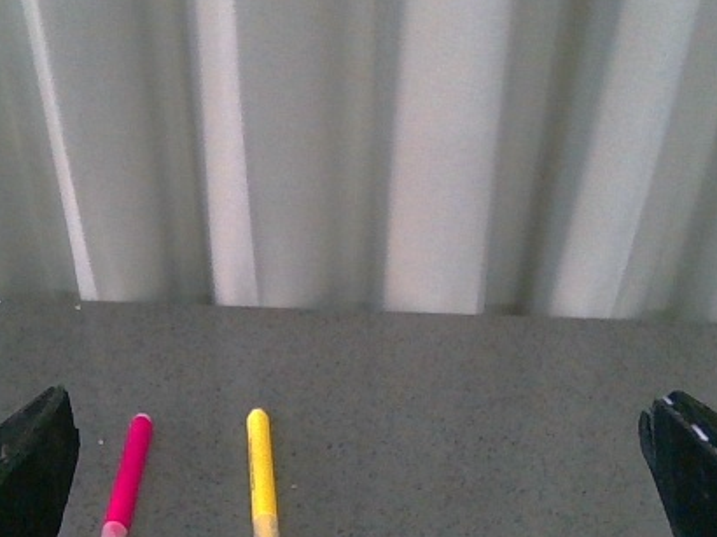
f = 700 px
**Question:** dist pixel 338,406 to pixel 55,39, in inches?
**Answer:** 14.1 inches

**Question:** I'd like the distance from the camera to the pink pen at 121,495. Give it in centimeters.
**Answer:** 43.5 centimeters

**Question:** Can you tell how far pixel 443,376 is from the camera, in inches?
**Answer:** 22.6 inches

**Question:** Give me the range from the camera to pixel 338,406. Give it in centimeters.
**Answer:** 53.7 centimeters

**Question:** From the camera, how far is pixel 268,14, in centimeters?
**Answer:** 51.5 centimeters

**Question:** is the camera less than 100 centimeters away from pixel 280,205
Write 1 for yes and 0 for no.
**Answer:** 1

